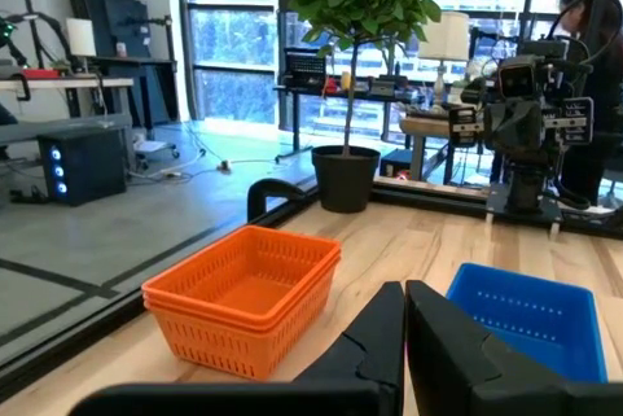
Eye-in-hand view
Robot gripper fingers open to 9cm: is the orange basket @ (214, 320) narrow enough to fit between them? Reply YES or NO. Answer: NO
Where the orange basket @ (214, 320) is the reference, is the blue basket @ (536, 311) right or left of it in the photo? Answer: right
